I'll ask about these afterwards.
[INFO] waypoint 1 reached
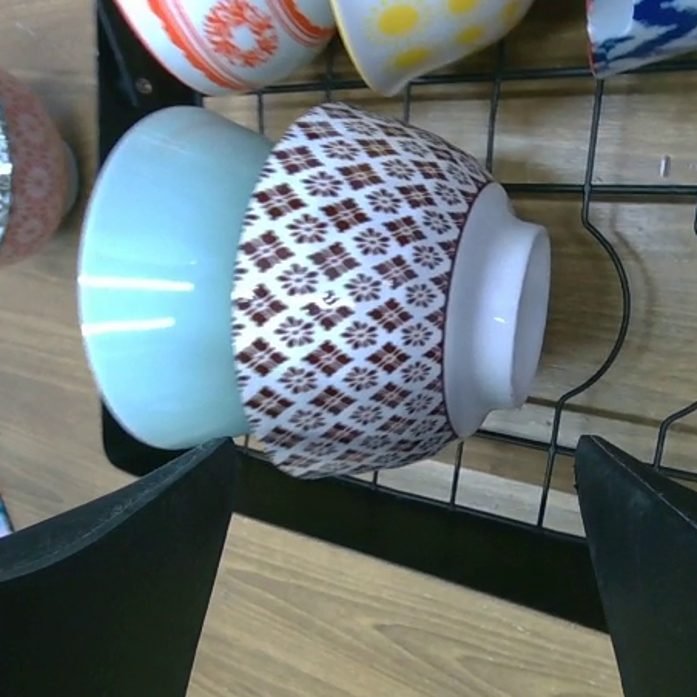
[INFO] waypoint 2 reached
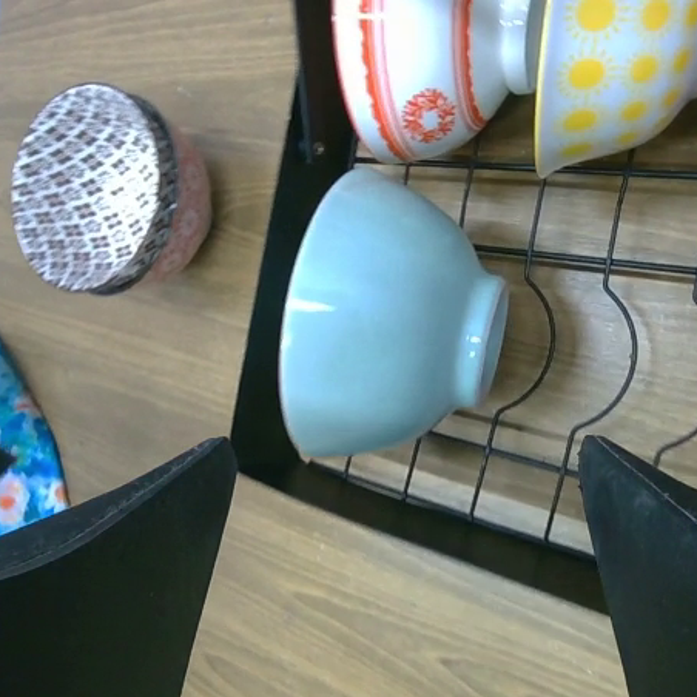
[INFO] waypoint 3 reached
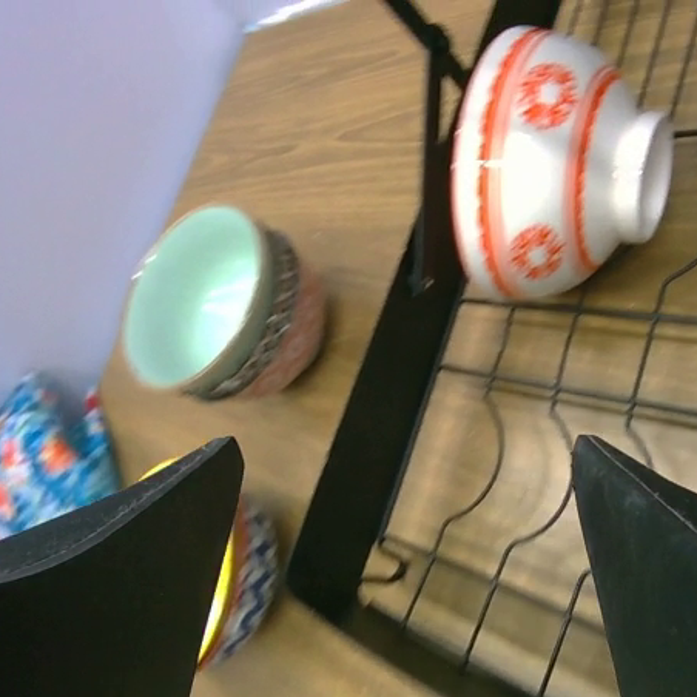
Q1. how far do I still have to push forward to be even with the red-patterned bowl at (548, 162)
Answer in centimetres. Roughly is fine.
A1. 11

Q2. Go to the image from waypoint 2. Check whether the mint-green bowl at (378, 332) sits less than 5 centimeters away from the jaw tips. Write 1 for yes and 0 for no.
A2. 0

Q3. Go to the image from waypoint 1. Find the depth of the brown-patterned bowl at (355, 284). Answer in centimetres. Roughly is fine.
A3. 14

